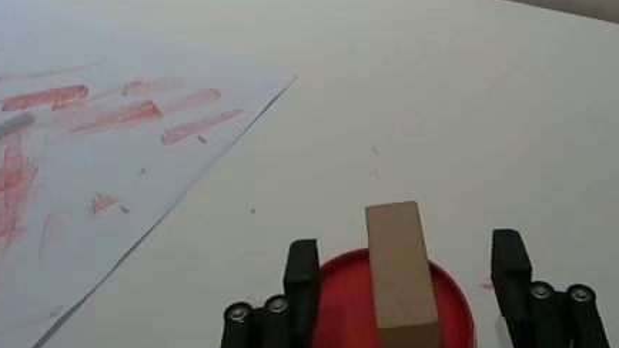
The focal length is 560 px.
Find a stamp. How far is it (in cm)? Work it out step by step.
Position in the image: (404, 304)
Endpoints: (373, 290), (431, 283)
Span in pixels = √((431 - 373)² + (290 - 283)²) = 58 px
True span ≈ 1.6 cm
Distance = focal length × true span / span in pixels = 560 × 1.6 / 58 = 15.4 cm
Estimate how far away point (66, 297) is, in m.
0.210
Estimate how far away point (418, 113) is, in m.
0.298
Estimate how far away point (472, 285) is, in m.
0.217
